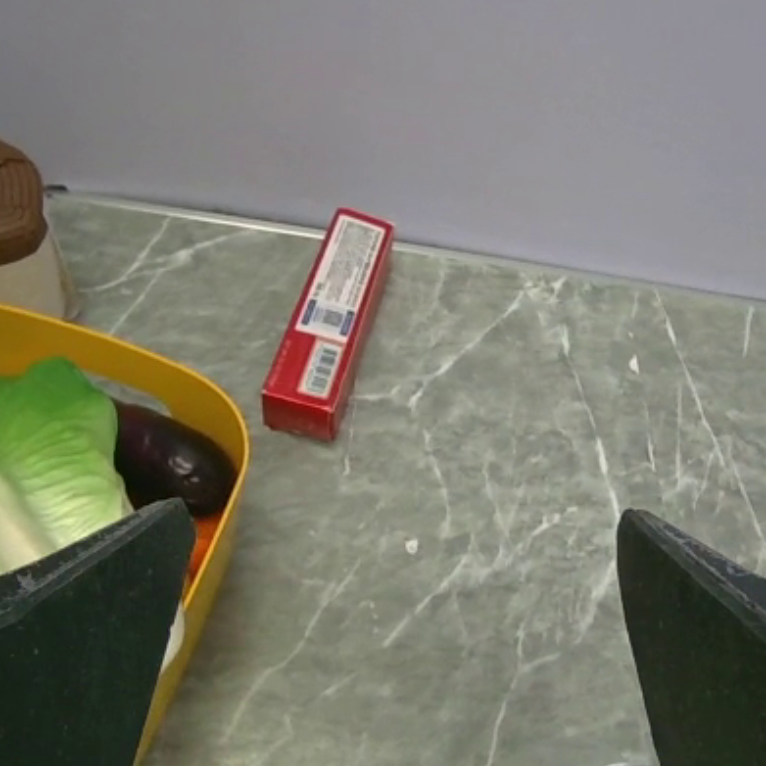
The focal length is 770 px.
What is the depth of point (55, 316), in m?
0.518
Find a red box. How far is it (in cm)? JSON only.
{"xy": [308, 383], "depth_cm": 50.3}
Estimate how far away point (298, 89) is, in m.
0.548
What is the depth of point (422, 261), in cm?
64.3
